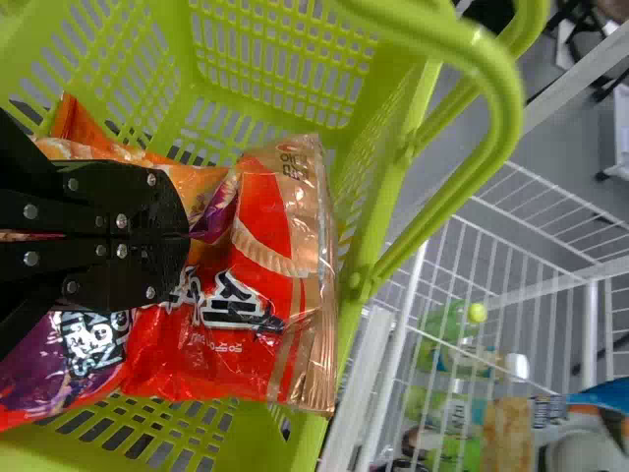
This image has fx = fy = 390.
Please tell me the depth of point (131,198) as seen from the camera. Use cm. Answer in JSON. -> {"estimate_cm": 13.8}
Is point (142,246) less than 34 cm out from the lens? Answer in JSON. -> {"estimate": true}
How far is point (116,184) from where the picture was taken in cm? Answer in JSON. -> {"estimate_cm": 13.2}
